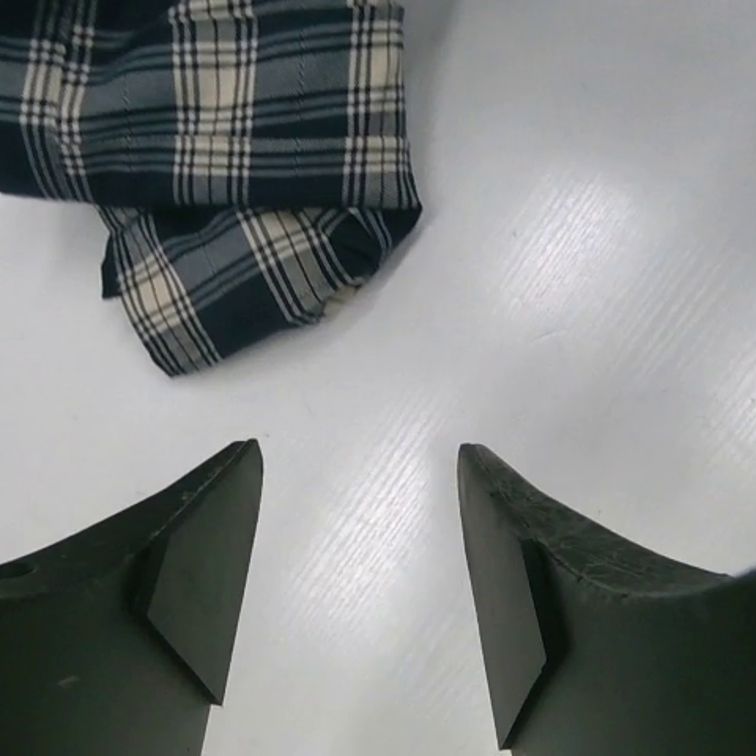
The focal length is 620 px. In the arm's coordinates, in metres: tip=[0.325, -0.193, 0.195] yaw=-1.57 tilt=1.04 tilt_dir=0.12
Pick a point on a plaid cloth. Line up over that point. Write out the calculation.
Plaid cloth: pixel (227, 129)
Where the gripper would land: (444, 462)
Offset right in the picture ≈ -0.098 m
Offset up in the picture ≈ 0.167 m
Picture right, in the arm's axes = (cos(yaw), sin(yaw)) = (cos(-1.57), sin(-1.57)) = (0.001, -1.000)
Picture up, in the arm's axes = (-sin(yaw), cos(yaw)) = (1.000, 0.001)
Move = offset right × picture right + offset up × picture up = -0.098 × (0.001, -1.000) + 0.167 × (1.000, 0.001) = (0.167, 0.098) m
Goal = tip + move = (0.325, -0.193) + (0.167, 0.098) = (0.492, -0.095) m
Distance to move = √(0.167² + 0.098²) = 0.194 m
Lined up already (within 0.02 m)? 0.194 ≥ 0.02, so no
